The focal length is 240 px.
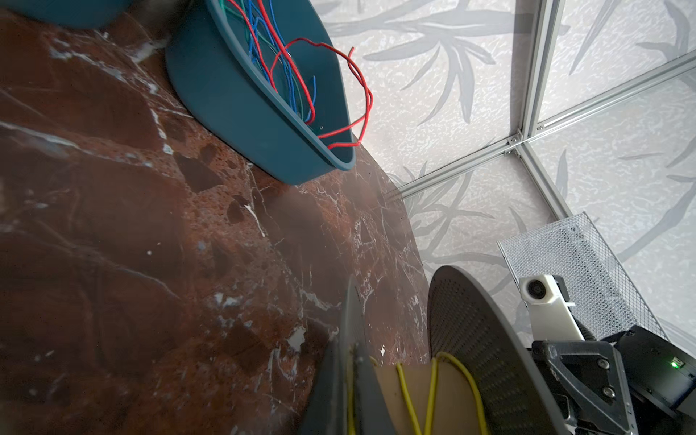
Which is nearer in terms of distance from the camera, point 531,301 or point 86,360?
point 86,360

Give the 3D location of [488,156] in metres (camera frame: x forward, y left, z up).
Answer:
(0.745, -0.431, 0.171)

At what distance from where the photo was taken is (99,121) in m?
0.122

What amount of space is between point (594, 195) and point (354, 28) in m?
0.694

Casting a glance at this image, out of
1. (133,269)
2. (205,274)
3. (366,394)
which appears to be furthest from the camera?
(205,274)

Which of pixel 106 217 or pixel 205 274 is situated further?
pixel 205 274

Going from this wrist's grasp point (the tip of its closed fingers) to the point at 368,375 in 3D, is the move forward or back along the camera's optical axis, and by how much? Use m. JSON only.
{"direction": "back", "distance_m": 0.020}

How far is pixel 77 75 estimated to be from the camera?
4.73 inches

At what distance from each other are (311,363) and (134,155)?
17.4cm

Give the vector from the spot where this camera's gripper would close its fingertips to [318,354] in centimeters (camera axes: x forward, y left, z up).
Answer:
(10.7, 2.3, -5.5)

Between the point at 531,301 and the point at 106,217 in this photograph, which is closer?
the point at 106,217

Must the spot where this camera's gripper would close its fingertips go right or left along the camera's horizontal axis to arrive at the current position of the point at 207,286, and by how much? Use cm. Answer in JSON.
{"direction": "left", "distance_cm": 8.0}

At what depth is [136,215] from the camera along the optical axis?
122mm

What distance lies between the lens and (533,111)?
1.981 feet

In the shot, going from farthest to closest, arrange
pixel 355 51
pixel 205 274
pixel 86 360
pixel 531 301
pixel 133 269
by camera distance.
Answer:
pixel 355 51, pixel 531 301, pixel 205 274, pixel 133 269, pixel 86 360

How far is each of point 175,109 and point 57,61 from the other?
5.2 centimetres

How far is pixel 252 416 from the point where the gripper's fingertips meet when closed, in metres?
0.087

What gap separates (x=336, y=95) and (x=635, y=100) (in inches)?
32.64

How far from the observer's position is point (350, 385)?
74mm

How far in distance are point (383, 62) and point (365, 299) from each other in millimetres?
402

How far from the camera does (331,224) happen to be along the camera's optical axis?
11.82 inches

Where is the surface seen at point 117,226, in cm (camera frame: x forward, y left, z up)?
(11.4, 10.7, -0.4)

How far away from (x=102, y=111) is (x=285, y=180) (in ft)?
0.403

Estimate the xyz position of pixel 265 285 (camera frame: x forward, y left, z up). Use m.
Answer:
(0.179, 0.059, -0.047)

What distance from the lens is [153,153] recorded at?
14.0cm

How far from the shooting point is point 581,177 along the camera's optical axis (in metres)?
0.639

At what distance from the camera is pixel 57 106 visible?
110 mm
